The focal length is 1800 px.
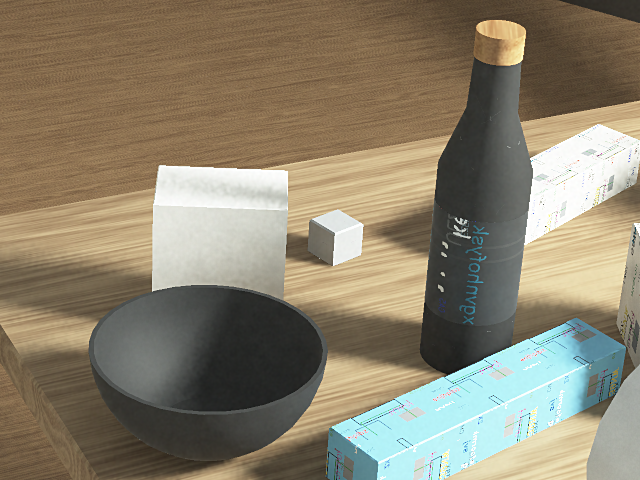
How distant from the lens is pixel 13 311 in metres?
1.21

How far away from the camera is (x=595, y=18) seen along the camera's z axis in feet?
13.41

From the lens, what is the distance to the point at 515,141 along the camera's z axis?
1.10 metres

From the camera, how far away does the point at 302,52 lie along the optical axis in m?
3.83

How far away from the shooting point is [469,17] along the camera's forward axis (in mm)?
4051

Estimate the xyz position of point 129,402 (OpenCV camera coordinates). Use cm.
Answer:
(-10.8, 9.2, 102.3)

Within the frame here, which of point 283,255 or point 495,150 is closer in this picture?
point 495,150

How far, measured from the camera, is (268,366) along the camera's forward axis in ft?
3.69

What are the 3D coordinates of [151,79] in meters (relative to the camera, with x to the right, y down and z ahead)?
(-0.344, -0.327, 3.665)

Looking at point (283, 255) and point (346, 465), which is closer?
point (346, 465)

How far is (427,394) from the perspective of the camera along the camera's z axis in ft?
3.55

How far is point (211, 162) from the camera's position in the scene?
335.6cm

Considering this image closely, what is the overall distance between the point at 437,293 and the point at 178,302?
165 mm

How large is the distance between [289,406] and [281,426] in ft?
0.05

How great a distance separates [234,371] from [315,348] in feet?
0.22

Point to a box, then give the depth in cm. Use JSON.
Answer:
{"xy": [220, 228], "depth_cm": 115.7}

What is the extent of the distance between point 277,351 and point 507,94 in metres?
0.21
